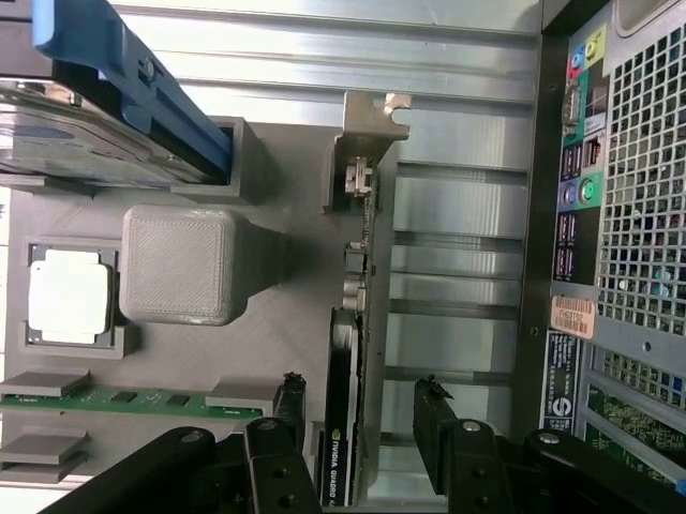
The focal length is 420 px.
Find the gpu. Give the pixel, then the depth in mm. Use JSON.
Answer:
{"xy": [343, 354], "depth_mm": 166}

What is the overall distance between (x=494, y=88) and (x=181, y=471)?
0.246m

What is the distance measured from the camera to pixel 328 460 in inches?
6.63

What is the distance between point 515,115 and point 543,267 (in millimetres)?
90

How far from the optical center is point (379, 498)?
0.251 m

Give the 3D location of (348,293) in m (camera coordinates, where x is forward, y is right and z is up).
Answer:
(0.172, 0.003, -0.013)

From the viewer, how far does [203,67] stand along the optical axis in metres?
0.244

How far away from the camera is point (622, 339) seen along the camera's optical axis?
171 millimetres

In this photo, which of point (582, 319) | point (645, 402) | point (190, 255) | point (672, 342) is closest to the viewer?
point (190, 255)

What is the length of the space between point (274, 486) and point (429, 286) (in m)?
0.184

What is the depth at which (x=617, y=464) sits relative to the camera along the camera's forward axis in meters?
0.086

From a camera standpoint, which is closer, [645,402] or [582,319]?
[645,402]

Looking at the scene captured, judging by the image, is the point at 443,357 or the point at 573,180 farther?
the point at 443,357

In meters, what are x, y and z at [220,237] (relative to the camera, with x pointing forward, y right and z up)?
(0.099, -0.029, 0.006)

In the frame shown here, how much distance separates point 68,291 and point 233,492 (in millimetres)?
183

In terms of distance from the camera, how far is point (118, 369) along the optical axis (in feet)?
0.787

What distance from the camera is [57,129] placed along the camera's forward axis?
0.391 ft

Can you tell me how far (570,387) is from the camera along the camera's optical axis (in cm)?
23.1
